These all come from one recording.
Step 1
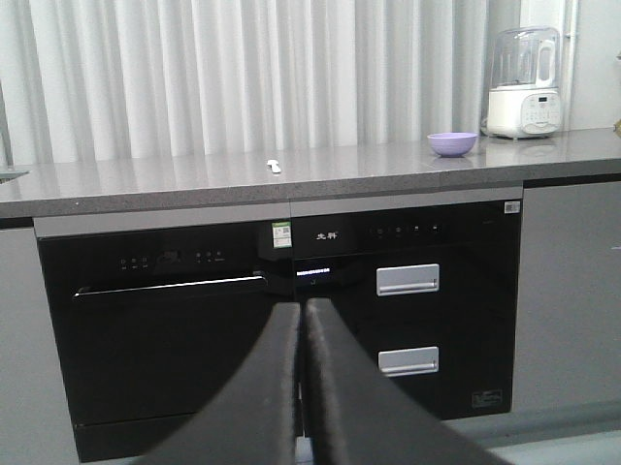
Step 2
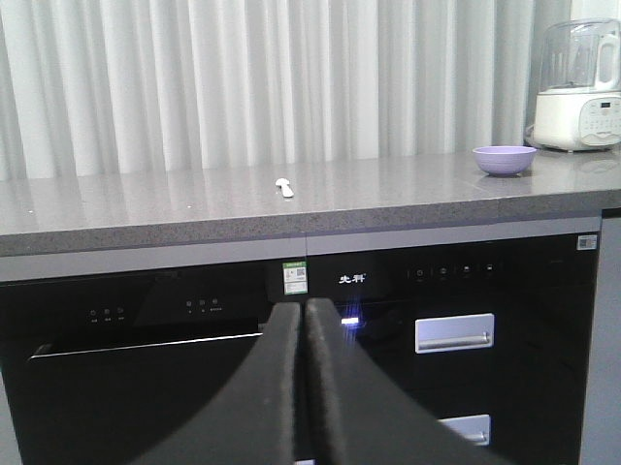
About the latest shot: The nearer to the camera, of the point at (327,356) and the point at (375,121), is the point at (327,356).
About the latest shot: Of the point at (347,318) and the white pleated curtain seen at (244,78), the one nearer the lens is the point at (347,318).
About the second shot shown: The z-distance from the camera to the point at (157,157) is 1.5 m.
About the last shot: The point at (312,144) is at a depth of 1.5 m.
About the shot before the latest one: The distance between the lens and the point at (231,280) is 1.2 m.
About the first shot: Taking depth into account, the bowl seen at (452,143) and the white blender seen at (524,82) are 0.4 m apart.
